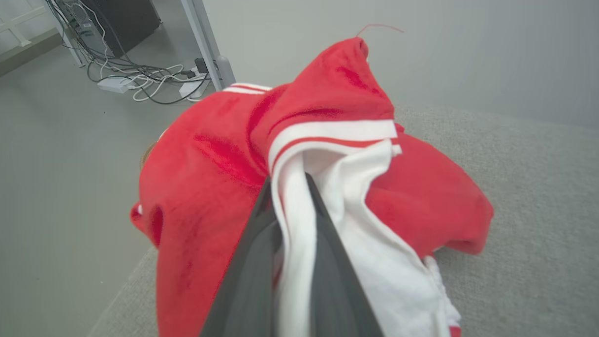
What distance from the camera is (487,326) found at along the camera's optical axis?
0.120m

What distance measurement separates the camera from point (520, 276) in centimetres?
13.3

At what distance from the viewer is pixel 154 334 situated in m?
0.149

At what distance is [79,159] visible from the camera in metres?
0.874

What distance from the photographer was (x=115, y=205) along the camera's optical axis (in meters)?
0.717

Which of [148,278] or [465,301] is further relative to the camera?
[148,278]

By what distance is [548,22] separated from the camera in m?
0.344

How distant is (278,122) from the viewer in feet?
0.322

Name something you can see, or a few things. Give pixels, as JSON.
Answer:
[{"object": "table leg", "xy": [202, 39]}]

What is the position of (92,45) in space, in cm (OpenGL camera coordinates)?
(-115.6, 69.0, -126.4)

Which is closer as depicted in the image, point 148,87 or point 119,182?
point 119,182

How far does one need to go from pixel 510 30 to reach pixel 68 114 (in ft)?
5.301

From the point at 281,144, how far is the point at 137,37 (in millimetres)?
1800

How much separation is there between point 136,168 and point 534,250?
0.954 m

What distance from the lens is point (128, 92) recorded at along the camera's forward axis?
1133 millimetres

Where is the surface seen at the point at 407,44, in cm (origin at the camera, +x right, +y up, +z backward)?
(20.6, 23.6, -45.3)

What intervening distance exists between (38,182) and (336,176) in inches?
48.18

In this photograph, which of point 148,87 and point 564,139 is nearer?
point 564,139
